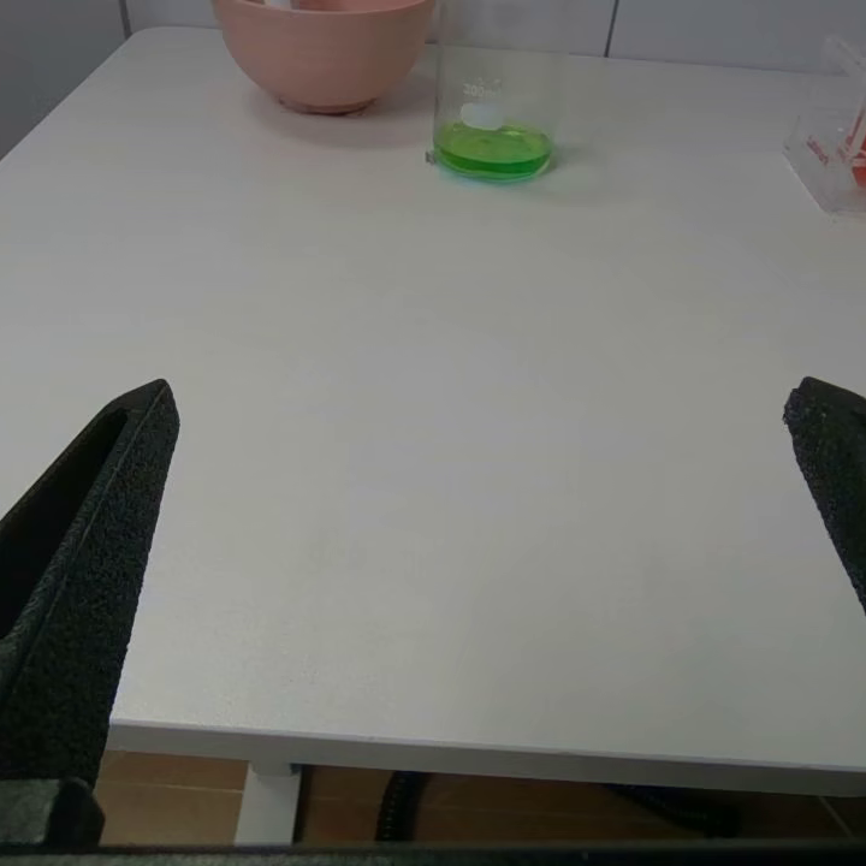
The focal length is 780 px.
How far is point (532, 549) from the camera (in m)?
0.266
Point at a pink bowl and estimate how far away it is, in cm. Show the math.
Position in the image: (324, 52)
Edges: (233, 57), (417, 57)
Span in pixels = 417 - 233 = 184 px
True span ≈ 11.8 cm
Distance from the camera = focal length × true span / span in pixels = 780 × 11.8 / 184 = 50.0 cm
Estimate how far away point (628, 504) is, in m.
0.283
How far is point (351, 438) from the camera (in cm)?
30.0
